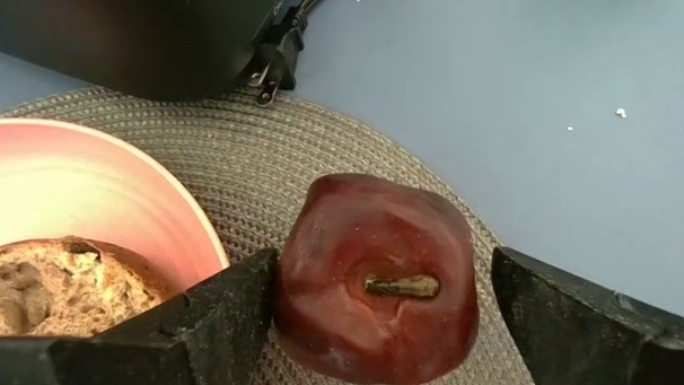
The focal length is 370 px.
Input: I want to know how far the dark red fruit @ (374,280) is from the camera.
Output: about 8.7 cm
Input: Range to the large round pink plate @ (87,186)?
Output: about 16.1 cm
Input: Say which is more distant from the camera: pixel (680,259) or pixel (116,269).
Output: pixel (680,259)
